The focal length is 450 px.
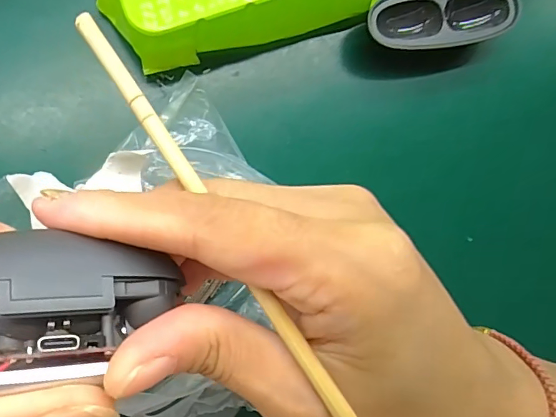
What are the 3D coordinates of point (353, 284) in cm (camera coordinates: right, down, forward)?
(1.6, 1.7, 10.3)

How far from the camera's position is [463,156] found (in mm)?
692

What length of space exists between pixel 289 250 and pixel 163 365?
4.0 centimetres

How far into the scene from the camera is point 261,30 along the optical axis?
212mm

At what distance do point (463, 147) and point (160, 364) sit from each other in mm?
666

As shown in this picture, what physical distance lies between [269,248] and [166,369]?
37 millimetres

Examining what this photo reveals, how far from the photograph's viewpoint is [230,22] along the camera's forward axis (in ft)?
0.676

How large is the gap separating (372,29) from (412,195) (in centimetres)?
56.7

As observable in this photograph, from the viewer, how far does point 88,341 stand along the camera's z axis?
0.097 meters

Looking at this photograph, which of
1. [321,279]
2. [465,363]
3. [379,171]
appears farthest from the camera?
[379,171]

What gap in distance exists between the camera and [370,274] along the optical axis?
0.103 meters

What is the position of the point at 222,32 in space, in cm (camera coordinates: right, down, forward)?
(-2.6, -7.6, 20.7)

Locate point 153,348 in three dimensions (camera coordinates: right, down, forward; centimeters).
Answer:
(-2.9, 3.3, 9.9)

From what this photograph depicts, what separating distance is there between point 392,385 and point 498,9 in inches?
7.38

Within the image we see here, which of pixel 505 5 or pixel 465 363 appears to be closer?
pixel 465 363

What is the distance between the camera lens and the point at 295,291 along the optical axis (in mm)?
106

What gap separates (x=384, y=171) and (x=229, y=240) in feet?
2.297

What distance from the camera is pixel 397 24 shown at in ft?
0.718

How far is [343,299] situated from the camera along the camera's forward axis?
0.103m

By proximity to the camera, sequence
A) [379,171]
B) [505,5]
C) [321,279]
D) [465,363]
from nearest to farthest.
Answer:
[321,279] < [465,363] < [505,5] < [379,171]

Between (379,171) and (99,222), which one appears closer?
(99,222)

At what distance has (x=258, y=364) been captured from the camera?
0.376ft
